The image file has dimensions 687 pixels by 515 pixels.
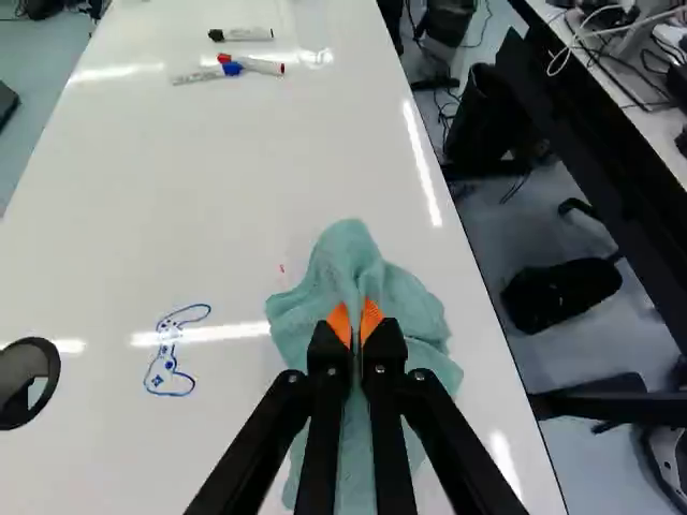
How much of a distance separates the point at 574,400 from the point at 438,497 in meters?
0.91

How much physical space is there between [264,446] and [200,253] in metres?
0.27

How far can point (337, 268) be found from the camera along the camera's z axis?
0.683ft

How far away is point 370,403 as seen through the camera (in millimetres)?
110

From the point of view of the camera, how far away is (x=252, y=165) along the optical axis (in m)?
0.35

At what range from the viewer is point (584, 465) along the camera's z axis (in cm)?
87.4

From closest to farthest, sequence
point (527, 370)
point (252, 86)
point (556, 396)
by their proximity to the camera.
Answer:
point (252, 86) < point (556, 396) < point (527, 370)

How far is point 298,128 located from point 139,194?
235mm

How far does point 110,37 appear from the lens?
46.3 centimetres

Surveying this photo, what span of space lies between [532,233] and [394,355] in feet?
4.74

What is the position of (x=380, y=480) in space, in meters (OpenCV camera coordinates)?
(0.009, 0.069, 0.083)

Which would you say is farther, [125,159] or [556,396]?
[556,396]

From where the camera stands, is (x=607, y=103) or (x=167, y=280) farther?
(x=607, y=103)

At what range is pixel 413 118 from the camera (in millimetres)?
410

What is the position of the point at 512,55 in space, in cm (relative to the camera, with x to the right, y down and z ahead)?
(44.9, -60.6, 70.8)

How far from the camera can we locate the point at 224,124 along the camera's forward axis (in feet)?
1.26

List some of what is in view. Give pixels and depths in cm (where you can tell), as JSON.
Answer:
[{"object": "round black grommet", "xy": [23, 381]}, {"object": "towel", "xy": [419, 312], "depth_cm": 19.7}]

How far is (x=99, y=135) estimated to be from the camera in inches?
14.22
